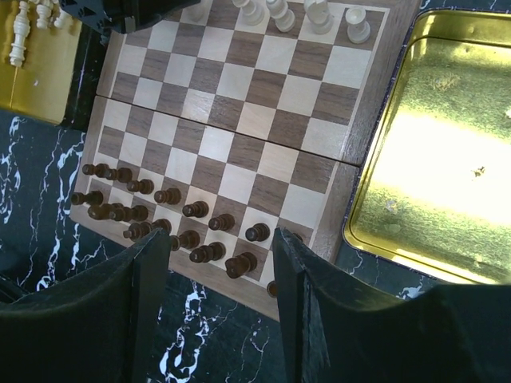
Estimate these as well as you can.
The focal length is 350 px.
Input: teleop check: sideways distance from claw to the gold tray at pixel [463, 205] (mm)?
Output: 178 mm right.
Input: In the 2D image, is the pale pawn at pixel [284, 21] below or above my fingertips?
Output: Above.
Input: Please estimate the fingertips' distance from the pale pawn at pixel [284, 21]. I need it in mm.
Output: Roughly 212 mm.
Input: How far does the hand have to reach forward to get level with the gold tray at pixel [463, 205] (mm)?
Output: Roughly 74 mm.
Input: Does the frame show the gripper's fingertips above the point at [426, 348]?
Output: Yes.
